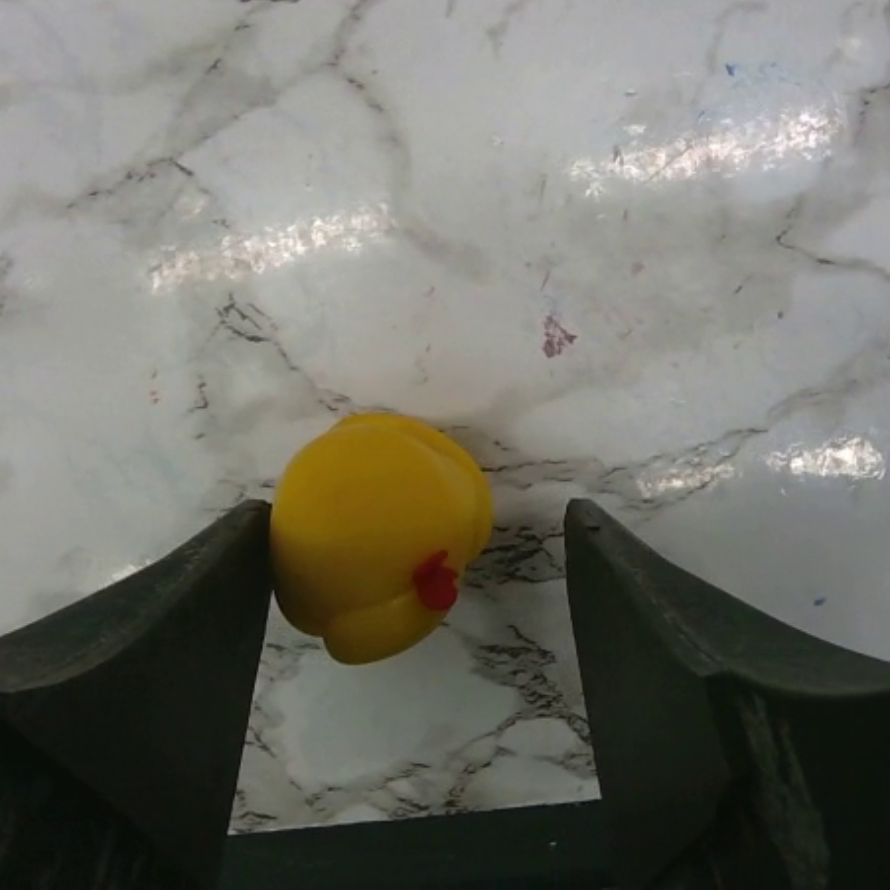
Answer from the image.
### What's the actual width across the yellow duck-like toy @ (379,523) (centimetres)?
3.8 centimetres

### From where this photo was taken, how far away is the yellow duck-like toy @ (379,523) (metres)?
0.132 metres

